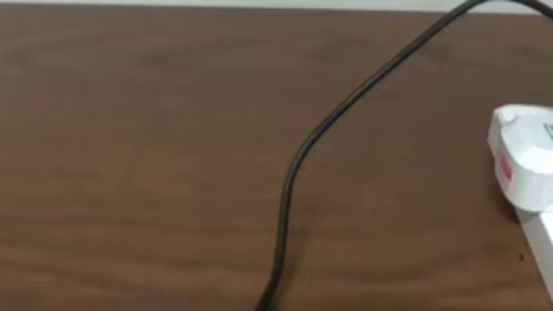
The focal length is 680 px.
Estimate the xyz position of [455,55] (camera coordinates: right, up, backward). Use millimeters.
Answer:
(145, 81, -537)

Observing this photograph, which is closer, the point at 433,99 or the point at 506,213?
the point at 506,213

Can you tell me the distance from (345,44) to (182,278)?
0.931ft

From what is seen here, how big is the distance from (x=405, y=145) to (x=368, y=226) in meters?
0.084

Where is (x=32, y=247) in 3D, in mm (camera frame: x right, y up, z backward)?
(-127, -48, -364)

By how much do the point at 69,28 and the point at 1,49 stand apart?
0.061 meters

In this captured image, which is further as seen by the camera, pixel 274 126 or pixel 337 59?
pixel 337 59

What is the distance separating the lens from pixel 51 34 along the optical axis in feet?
1.898

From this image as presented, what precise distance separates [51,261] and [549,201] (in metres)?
0.256

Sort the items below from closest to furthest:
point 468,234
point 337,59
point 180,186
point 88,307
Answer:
point 88,307
point 468,234
point 180,186
point 337,59

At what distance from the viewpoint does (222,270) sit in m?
0.347

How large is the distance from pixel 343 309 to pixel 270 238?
0.203 feet

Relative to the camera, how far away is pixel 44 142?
443 mm

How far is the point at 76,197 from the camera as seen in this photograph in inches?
15.66

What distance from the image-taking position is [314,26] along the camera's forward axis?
586 millimetres

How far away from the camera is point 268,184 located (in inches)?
15.89

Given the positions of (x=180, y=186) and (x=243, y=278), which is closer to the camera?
(x=243, y=278)

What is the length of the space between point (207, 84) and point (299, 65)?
2.95 inches

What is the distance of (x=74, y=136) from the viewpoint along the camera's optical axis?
450mm

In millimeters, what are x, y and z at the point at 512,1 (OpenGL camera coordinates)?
(206, 135, -575)

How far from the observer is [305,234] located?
0.367 meters

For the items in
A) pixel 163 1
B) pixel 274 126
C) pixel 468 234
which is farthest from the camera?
pixel 163 1

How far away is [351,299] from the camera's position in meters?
0.329
